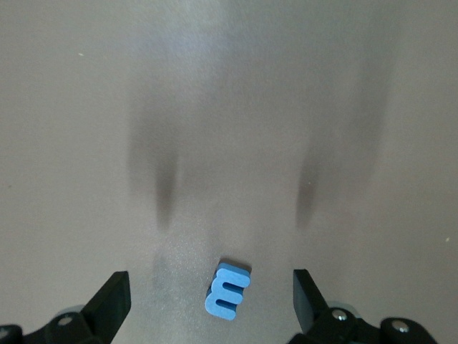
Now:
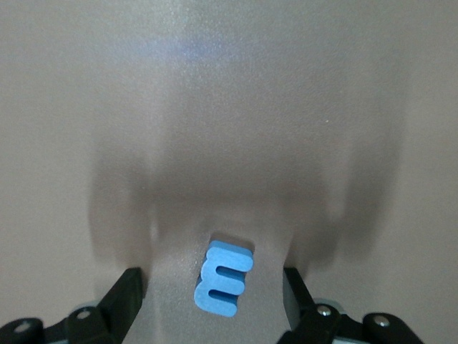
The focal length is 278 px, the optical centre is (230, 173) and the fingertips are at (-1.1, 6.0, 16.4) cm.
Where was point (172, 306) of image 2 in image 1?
[186, 309]
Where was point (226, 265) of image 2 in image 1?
[230, 282]
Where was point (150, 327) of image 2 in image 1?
[167, 326]
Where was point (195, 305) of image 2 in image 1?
[204, 310]
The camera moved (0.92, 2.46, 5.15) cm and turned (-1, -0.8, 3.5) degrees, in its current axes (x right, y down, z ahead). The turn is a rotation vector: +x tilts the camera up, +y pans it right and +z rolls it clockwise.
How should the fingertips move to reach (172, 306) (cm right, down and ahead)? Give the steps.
Match in image 1: (186, 309)
Lens distortion: small
With the camera's turn undone = (186, 309) rotated by (1, 0.8, -3.5) degrees = (198, 305)
Parallax in x = 198 - 172 = 26 px
Pixels from centre = 198 - 230 = -32 px
Depth = (focal length * move right - pixels from centre * move ahead) / parallax = (278 * 0.92 - (-32) * 5.15) / 26 = (255.76 - (-164.8)) / 26 = 420.56 / 26 = 16.2 cm
Right of the camera = (x - centre x) * depth / focal length = (172 - 230) * 16.2 / 278 = -3.4 cm
Down from the camera = (y - centre y) * depth / focal length = (306 - 173) * 16.2 / 278 = 7.8 cm
Offset = (right, down, depth) - fingertips = (-3.4, 7.8, 16.2) - (-1.1, 6.0, 16.4) = (-2.3, 1.8, -0.2) cm
Between the fingers? maybe
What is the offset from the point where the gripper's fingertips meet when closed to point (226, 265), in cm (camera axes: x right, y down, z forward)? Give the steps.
Match in image 1: (230, 282)
Lens distortion: small
With the camera's turn undone = (230, 282) rotated by (1, 0.8, -3.5) degrees = (240, 276)
Parallax in x = 240 - 226 = 14 px
Pixels from centre = 240 - 230 = 10 px
Depth = (focal length * move right - pixels from centre * move ahead) / parallax = (278 * 0.92 - 10 * 5.15) / 14 = (255.76 - 51.5) / 14 = 204.26 / 14 = 14.6 cm
Right of the camera = (x - centre x) * depth / focal length = (226 - 230) * 14.6 / 278 = -0.2 cm
Down from the camera = (y - centre y) * depth / focal length = (265 - 173) * 14.6 / 278 = 4.8 cm
Offset = (right, down, depth) - fingertips = (-0.2, 4.8, 14.6) - (-1.1, 6.0, 16.4) = (0.9, -1.2, -1.8) cm
Between the fingers? maybe
